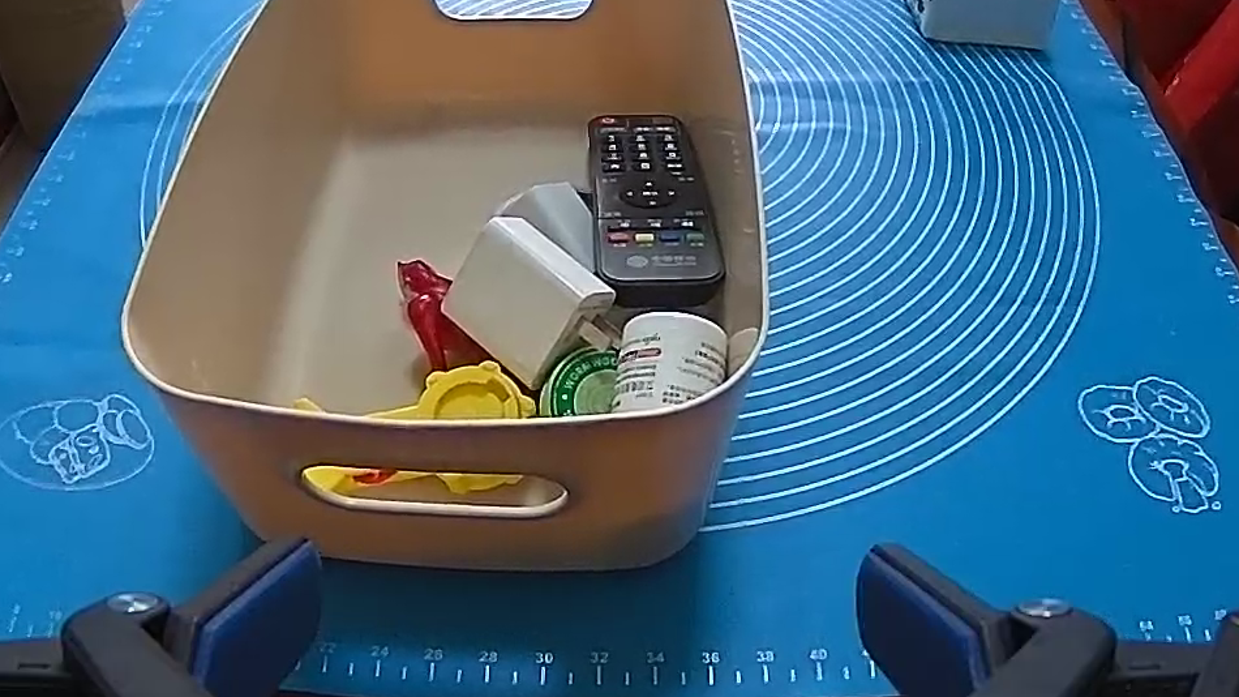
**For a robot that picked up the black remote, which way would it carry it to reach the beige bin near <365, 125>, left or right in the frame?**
Left

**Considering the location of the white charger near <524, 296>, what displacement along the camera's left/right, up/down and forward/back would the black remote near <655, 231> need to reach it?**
2.1 in left, 1.1 in down, 1.6 in back

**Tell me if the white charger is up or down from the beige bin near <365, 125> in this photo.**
Down

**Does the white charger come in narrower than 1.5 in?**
Nope

